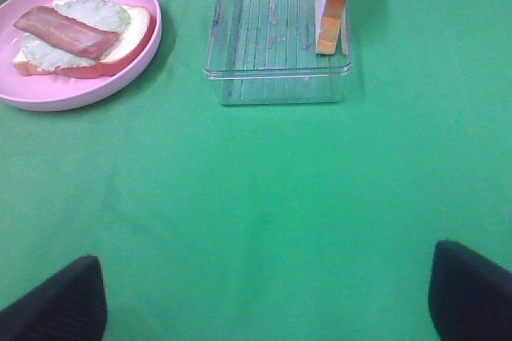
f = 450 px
fingers to the plate near x=55, y=92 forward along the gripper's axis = 356 millimetres
the bacon near x=64, y=32 in-plane end effector correction = 191 millimetres to the left; 33 millimetres up
the plate near x=55, y=92 side-to-side offset relative to the gripper = 199 millimetres to the left
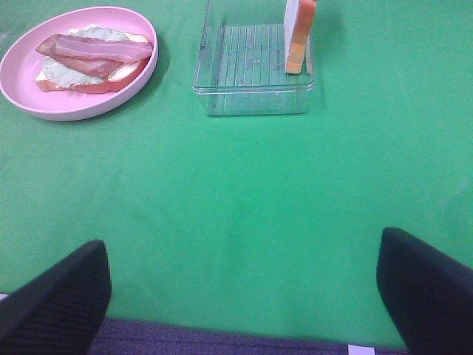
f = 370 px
fingers to the bread near x=299, y=14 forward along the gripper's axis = 317 millimetres
the bread near x=299, y=14 in-plane end effector correction = 73 millimetres to the right; 80 millimetres up
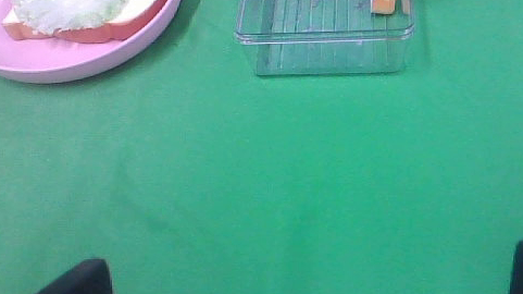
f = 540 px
fingers to the plate near x=51, y=60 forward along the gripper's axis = 357 millimetres
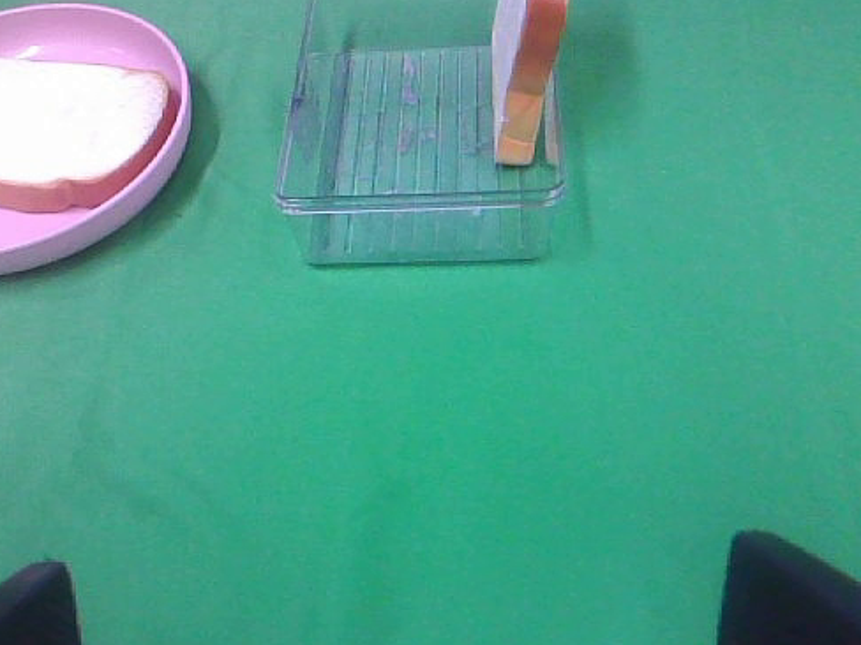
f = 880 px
fingers to the bread near x=32, y=138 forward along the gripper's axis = 379 millimetres
